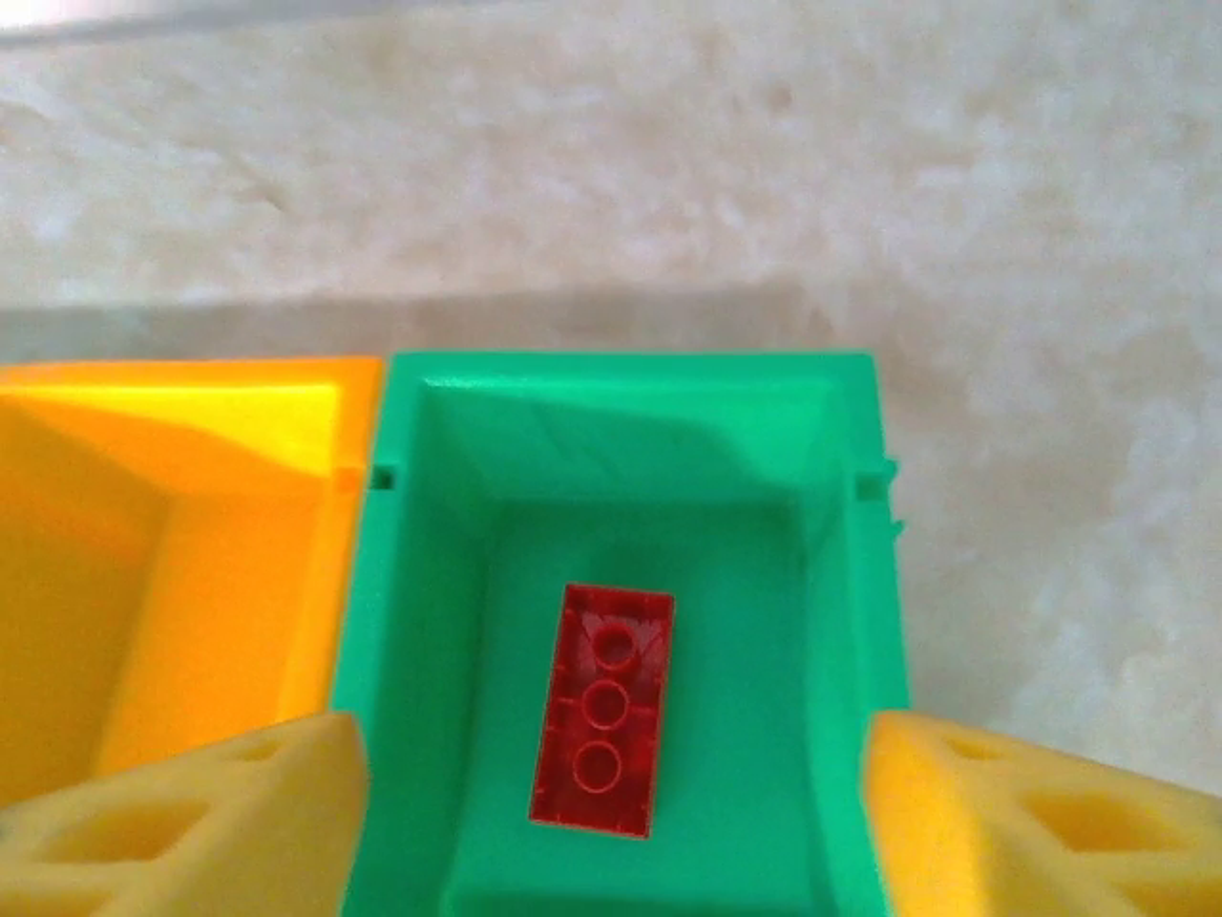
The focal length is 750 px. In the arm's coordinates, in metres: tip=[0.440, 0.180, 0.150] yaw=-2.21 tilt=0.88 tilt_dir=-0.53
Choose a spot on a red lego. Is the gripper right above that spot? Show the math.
Red lego: pixel (596, 774)
Spot straight below the gripper: (673, 782)
Offset right in the picture ~ -0.019 m
Offset up in the picture ~ 0.002 m
Picture right, in the arm's axes = (cos(yaw), sin(yaw)) = (cos(-2.21), sin(-2.21)) = (-0.597, -0.803)
Picture up, in the arm's axes = (-sin(yaw), cos(yaw)) = (0.803, -0.597)
Move = offset right * picture right + offset up * picture up = -0.019 * (-0.597, -0.803) + 0.002 * (0.803, -0.597) = (0.013, 0.014) m
New position = tip + move = (0.440, 0.180) + (0.013, 0.014) = (0.453, 0.194) m
Length of the move = sqrt(0.013**2 + 0.014**2) = 0.019 m
Lined up (within 0.02 m)? 0.019 < 0.02, so yes
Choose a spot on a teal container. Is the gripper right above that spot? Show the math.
Teal container: pixel (718, 482)
Spot straight below the gripper: (673, 782)
Offset right in the picture ~ 0.019 m
Offset up in the picture ~ 0.084 m
Picture right, in the arm's axes = (cos(yaw), sin(yaw)) = (cos(-2.21), sin(-2.21)) = (-0.597, -0.803)
Picture up, in the arm's axes = (-sin(yaw), cos(yaw)) = (0.803, -0.597)
Move = offset right * picture right + offset up * picture up = 0.019 * (-0.597, -0.803) + 0.084 * (0.803, -0.597) = (0.056, -0.065) m
New position = tip + move = (0.440, 0.180) + (0.056, -0.065) = (0.496, 0.115) m
Length of the move = sqrt(0.056**2 + (-0.065)**2) = 0.086 m
Lined up (within 0.02 m)? 0.086 >= 0.02, so no
